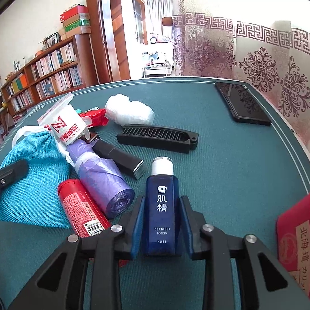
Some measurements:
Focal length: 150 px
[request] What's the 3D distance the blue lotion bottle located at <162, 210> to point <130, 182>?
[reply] 5.7 cm
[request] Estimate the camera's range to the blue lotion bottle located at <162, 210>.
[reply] 10.3 cm
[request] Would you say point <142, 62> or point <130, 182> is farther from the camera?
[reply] point <142, 62>
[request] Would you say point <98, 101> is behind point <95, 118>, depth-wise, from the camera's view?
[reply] yep
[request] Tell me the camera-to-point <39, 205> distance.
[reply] 10.9 cm
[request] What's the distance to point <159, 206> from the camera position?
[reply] 10.5 cm
